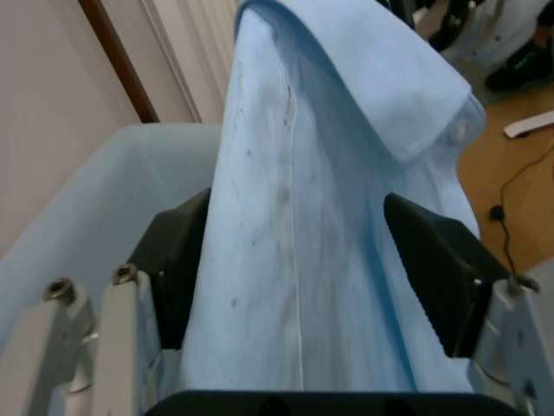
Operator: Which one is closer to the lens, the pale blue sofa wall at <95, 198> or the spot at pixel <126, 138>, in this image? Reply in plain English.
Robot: From the camera's viewpoint, the closer of the pale blue sofa wall at <95, 198> and the spot at pixel <126, 138> is the pale blue sofa wall at <95, 198>.
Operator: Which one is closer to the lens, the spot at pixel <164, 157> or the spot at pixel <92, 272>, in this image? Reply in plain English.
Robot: From the camera's viewpoint, the closer of the spot at pixel <164, 157> and the spot at pixel <92, 272> is the spot at pixel <92, 272>.
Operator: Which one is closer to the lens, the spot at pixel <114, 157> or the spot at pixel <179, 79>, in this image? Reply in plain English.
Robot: From the camera's viewpoint, the closer of the spot at pixel <114, 157> and the spot at pixel <179, 79> is the spot at pixel <114, 157>.
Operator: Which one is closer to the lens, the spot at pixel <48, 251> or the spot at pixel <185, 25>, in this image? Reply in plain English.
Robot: From the camera's viewpoint, the closer of the spot at pixel <48, 251> and the spot at pixel <185, 25> is the spot at pixel <48, 251>.
